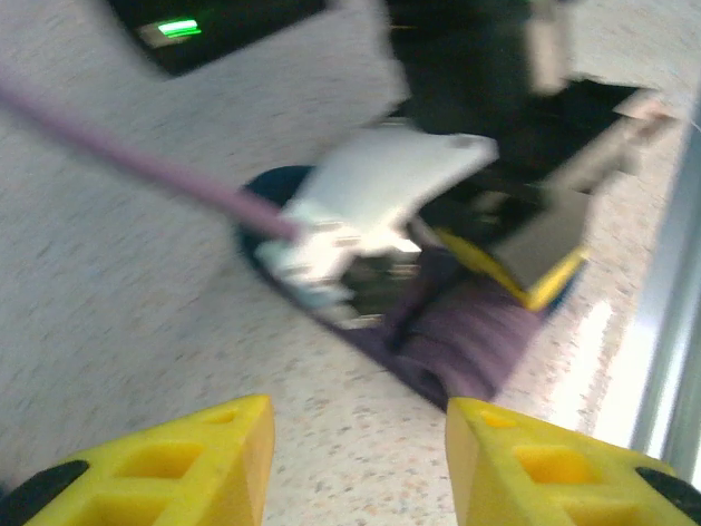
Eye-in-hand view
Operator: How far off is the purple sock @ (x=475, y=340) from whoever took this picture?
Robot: 19.1 centimetres
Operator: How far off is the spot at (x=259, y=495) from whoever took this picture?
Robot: 8.4 centimetres
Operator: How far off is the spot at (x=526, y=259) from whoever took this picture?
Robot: 17.0 centimetres
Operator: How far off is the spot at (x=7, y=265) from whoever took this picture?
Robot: 25.0 centimetres
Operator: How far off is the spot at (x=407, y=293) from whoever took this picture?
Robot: 23.0 centimetres
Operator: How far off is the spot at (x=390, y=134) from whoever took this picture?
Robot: 15.8 centimetres
